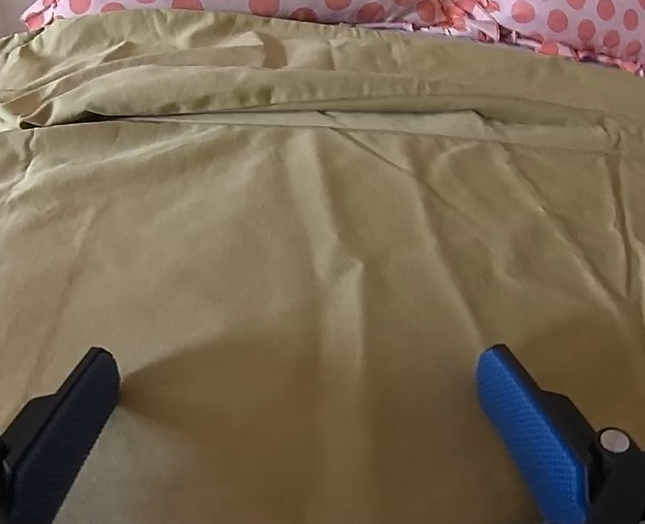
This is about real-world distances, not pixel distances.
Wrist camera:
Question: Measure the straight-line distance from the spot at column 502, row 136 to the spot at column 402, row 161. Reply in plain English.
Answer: They're about 74 millimetres apart.

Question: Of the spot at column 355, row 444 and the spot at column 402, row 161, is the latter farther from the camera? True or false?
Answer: True.

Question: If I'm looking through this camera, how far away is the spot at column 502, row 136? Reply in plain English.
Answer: 224 millimetres or so.

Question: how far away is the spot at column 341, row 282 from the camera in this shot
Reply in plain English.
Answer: That's 143 millimetres.

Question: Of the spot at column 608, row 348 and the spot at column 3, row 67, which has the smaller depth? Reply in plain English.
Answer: Pretty sure it's the spot at column 608, row 348.

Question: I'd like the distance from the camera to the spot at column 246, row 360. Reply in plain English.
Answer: Maybe 120 millimetres.

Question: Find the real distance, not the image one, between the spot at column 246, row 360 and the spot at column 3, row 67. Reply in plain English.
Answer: ~388 millimetres

